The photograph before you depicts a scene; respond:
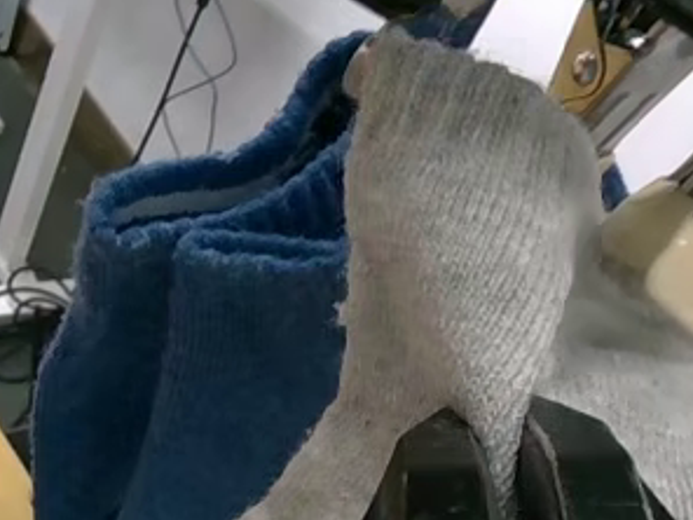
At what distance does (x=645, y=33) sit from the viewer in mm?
128

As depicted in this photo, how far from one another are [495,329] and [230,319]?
0.093 meters

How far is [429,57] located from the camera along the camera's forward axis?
108mm

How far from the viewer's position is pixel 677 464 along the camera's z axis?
0.340 feet

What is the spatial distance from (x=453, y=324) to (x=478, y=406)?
0.39 inches

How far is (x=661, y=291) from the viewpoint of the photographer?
114 millimetres

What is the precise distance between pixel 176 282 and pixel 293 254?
0.026 metres

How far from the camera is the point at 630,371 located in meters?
0.112

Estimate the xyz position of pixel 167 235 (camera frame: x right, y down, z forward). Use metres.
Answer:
(-0.035, -0.005, 0.187)

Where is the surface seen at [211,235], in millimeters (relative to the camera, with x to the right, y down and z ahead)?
(-26, -4, 182)

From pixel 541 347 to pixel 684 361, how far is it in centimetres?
2.8

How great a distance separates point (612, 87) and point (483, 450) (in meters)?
0.071

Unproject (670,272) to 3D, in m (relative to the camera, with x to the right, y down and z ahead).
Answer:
(0.041, 0.002, 0.114)

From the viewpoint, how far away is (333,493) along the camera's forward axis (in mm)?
107

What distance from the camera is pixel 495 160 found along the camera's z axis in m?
0.107

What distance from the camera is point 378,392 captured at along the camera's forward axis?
10.8 centimetres

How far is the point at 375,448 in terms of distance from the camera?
10.6 cm
